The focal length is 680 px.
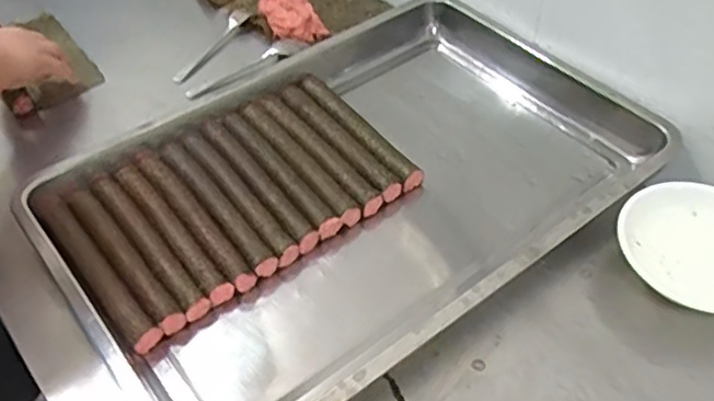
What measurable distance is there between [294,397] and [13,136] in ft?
1.55

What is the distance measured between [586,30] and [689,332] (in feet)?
1.11

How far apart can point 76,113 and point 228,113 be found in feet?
0.69

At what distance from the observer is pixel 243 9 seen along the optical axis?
3.046 ft

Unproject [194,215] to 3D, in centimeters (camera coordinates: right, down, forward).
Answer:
(-16.0, 1.5, 66.6)

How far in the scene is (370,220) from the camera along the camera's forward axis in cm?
69.7

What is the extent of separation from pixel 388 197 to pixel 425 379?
7.87 inches

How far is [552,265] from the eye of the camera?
646 mm

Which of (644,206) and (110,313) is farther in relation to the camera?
(644,206)

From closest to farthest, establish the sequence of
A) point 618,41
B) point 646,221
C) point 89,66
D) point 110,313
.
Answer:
1. point 110,313
2. point 646,221
3. point 618,41
4. point 89,66

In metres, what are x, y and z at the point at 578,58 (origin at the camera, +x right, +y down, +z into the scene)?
(0.247, -0.158, 0.755)

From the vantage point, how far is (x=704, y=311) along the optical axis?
601 millimetres

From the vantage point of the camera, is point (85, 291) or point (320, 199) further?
point (320, 199)

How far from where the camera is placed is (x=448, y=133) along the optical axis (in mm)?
763

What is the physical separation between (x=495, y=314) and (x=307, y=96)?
0.33 m

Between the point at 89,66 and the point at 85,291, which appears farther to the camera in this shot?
the point at 89,66

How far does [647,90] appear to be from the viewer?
2.377ft

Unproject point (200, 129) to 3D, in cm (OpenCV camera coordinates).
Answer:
(-17.1, -7.7, 74.1)

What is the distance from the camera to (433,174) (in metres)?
0.73

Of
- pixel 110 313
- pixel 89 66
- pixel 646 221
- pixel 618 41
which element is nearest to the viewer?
pixel 110 313

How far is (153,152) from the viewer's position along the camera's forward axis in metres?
0.72

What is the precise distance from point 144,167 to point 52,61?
0.579 feet

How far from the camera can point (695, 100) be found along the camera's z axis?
0.70 meters
